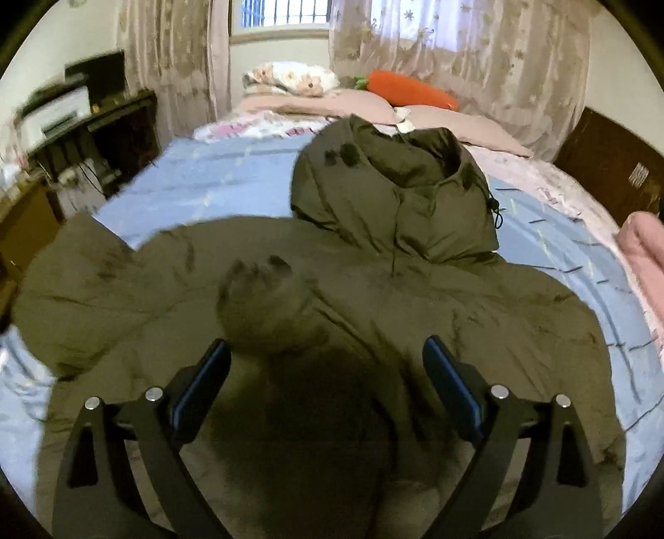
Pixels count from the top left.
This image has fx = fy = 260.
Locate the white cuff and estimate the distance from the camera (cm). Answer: I can't see the white cuff here.
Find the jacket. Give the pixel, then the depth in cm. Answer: (415, 299), 24.2 centimetres
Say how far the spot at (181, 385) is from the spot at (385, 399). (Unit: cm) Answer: about 14.8 centimetres
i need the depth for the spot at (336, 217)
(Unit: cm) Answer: about 28.6 centimetres
